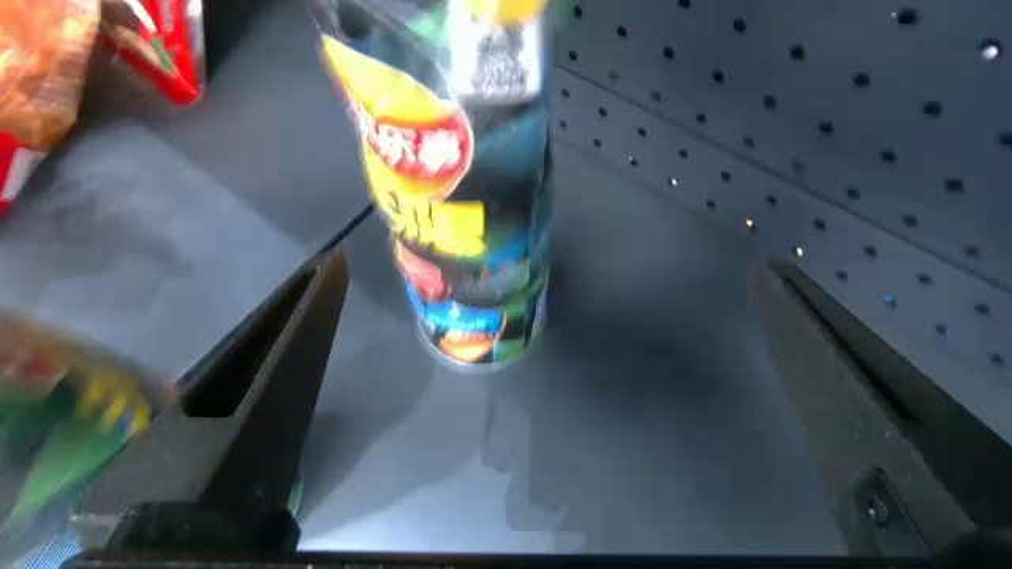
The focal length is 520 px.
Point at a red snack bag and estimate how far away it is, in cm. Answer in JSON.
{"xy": [152, 29], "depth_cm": 31.9}
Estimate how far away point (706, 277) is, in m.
0.281
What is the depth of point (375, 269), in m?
0.285
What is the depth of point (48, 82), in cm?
29.7
